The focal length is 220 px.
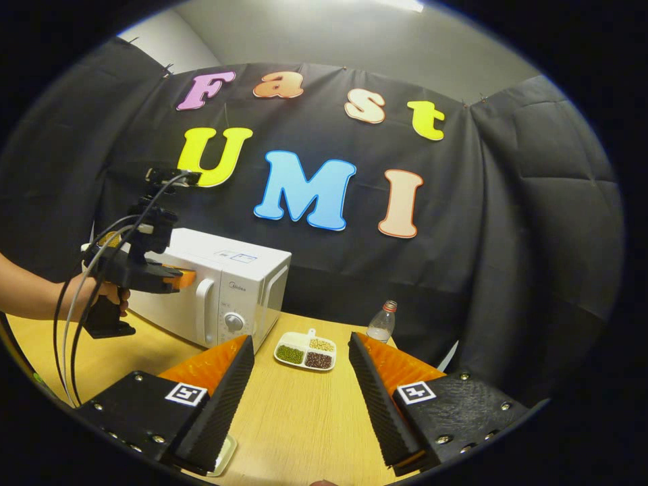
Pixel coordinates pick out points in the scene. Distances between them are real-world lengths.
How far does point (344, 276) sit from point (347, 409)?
0.530 meters

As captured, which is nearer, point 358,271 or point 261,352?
point 261,352

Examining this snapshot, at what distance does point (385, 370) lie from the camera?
94 mm

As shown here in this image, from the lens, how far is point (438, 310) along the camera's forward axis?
0.773 metres

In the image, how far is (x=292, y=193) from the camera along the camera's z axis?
757 millimetres

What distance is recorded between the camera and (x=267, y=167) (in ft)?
2.448

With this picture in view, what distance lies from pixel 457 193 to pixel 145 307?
1.128m

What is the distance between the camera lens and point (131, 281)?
0.628ft

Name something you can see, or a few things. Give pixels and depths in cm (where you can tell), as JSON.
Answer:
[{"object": "bottle", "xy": [382, 322], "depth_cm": 45.6}, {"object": "divided dish", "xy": [305, 350], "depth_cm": 50.1}, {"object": "table", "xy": [300, 432]}, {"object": "microwave oven", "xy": [218, 293], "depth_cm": 36.2}]

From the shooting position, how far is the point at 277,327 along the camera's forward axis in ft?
2.019

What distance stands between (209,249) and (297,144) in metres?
0.556

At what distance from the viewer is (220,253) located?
0.445m

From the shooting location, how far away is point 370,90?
71.5 centimetres

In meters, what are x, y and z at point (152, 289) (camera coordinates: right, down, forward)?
(-0.239, 0.074, 0.225)

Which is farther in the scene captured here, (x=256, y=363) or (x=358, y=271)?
(x=358, y=271)

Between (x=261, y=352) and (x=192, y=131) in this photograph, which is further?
(x=192, y=131)

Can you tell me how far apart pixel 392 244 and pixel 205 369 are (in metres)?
0.757

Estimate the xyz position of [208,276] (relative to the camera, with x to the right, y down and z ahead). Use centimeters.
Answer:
(-21.7, 7.2, 35.9)
